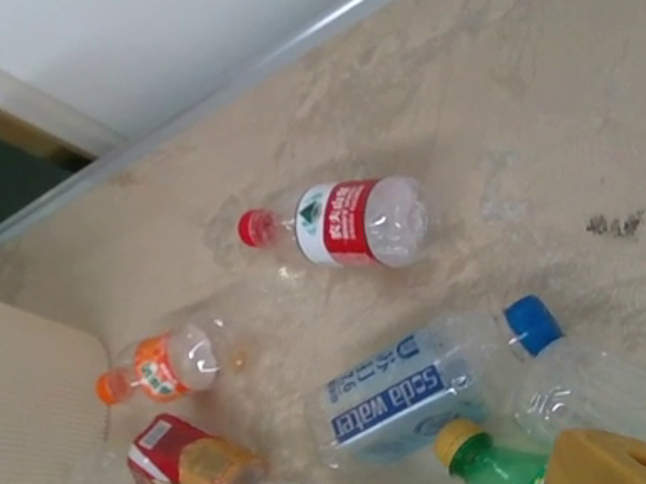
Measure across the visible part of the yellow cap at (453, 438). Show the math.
True size ≈ 2.8 cm
Edges: (437, 455), (471, 421)
Apparent size = √((471 - 437)² + (455 - 421)²) = 48 px
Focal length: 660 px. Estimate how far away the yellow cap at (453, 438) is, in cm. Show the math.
Depth = focal length × true size / apparent size = 660 × 2.8 / 48 = 38.5 cm
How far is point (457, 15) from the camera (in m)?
0.524
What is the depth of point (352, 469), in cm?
45.3
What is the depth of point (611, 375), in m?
0.319
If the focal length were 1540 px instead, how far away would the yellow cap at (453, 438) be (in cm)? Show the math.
Depth = focal length × true size / apparent size = 1540 × 2.8 / 48 = 89.8 cm
